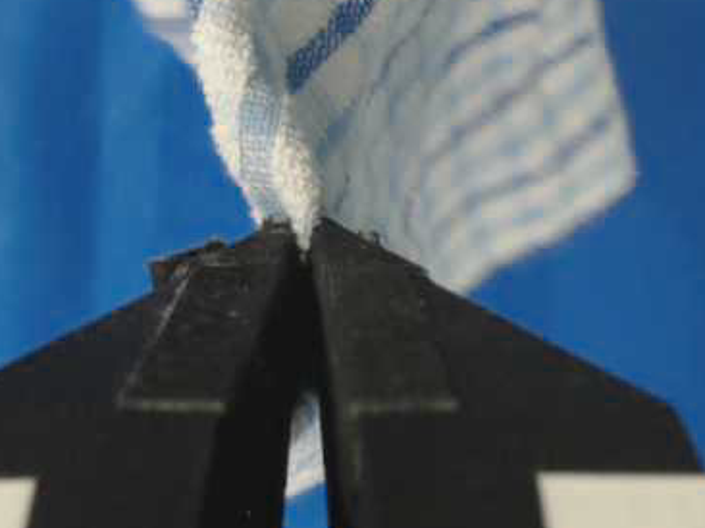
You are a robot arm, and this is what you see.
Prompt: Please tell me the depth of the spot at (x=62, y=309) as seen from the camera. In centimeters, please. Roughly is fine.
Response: 37 cm.

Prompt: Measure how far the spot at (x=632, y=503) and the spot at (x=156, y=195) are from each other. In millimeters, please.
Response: 307 mm.

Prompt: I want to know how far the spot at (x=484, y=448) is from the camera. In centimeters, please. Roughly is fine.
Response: 8 cm.

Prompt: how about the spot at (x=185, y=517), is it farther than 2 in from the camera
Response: Yes.

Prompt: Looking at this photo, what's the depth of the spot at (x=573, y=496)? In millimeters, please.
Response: 81 mm.

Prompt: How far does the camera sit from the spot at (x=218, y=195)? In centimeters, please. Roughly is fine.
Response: 38 cm.

